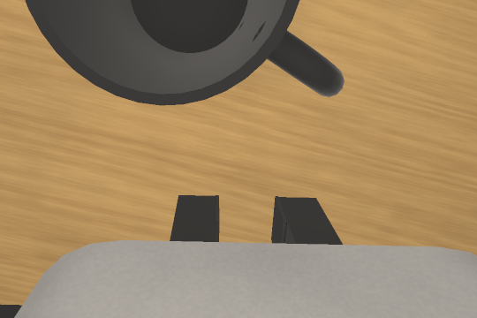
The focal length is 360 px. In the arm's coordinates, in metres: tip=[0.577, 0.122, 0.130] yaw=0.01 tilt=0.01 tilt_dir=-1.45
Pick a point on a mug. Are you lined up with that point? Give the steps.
Mug: pixel (171, 30)
Going straight down, the gripper lands at: (232, 138)
Offset right in the picture ≈ -0.034 m
Offset up in the picture ≈ 0.061 m
Picture right, in the arm's axes = (cos(yaw), sin(yaw)) = (cos(0.01), sin(0.01)) = (1.000, 0.010)
Picture up, in the arm's axes = (-sin(yaw), cos(yaw)) = (-0.010, 1.000)
Move = offset right * picture right + offset up * picture up = -0.034 * (1.000, 0.010) + 0.061 * (-0.010, 1.000) = (-0.035, 0.061) m
Goal = tip + move = (0.577, 0.122) + (-0.035, 0.061) = (0.542, 0.183) m
Distance to move = sqrt((-0.035)^2 + 0.061^2) = 0.070 m
Lined up (within 0.02 m)? 0.070 >= 0.02, so no
